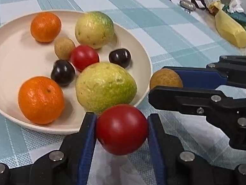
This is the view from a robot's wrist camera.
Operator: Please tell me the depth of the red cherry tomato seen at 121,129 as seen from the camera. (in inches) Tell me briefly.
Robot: I'd say 4.1 inches.
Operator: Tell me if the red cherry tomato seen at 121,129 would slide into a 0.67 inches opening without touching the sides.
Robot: no
